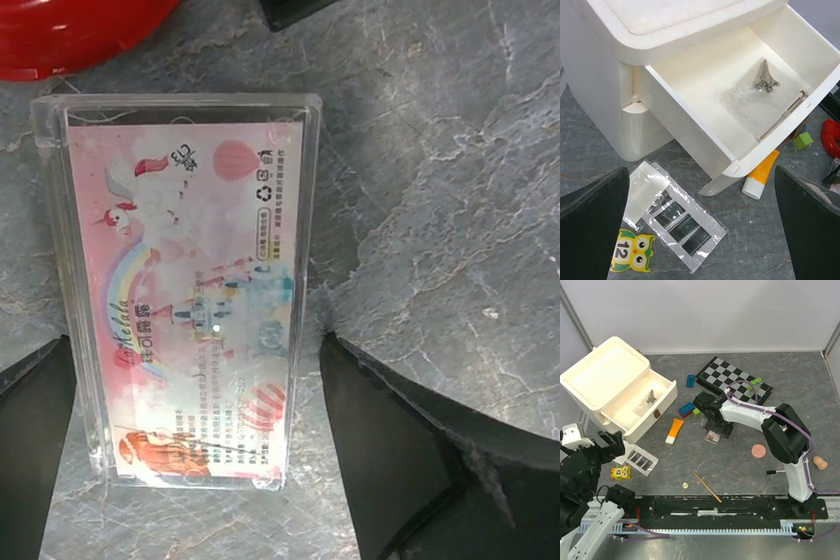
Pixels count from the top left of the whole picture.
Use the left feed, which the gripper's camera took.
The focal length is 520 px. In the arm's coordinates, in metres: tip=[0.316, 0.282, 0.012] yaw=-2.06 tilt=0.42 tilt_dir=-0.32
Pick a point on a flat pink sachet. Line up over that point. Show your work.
Flat pink sachet: at (190, 289)
Where the gripper would land: (197, 349)
Offset right in the picture ≈ -0.001 m
Offset up in the picture ≈ 0.025 m
Picture right, in the arm's axes = (cos(yaw), sin(yaw)) = (cos(-2.06), sin(-2.06)) = (-0.470, -0.883)
Picture up, in the arm's axes = (-sin(yaw), cos(yaw)) = (0.883, -0.470)
Move = offset right * picture right + offset up * picture up = -0.001 * (-0.470, -0.883) + 0.025 * (0.883, -0.470) = (0.023, -0.011) m
Goal = tip + move = (0.316, 0.282) + (0.023, -0.011) = (0.339, 0.271) m
Length of the move = sqrt(0.023^2 + (-0.011)^2) = 0.025 m
Lined up to begin with (within 0.02 m)? 0.025 >= 0.02, so no
